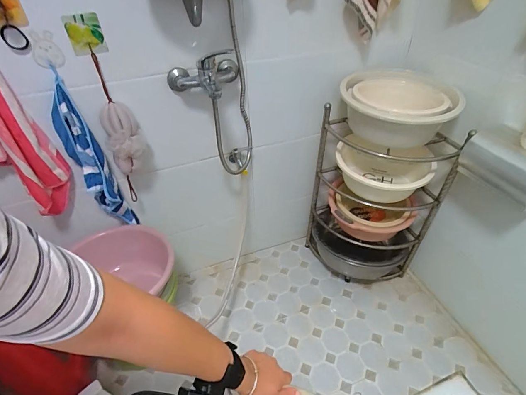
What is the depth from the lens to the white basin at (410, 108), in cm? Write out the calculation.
Opposite edges: (343, 100), (465, 101)
Physical size across the line of sight ≈ 38.0 cm
Apparent size = √((465 − 343)² + (101 − 100)²) = 122 px
Focal length ≈ 310 px
Depth = focal length × physical size ÷ apparent size = 310 × 38.0 ÷ 122 = 96.6 cm
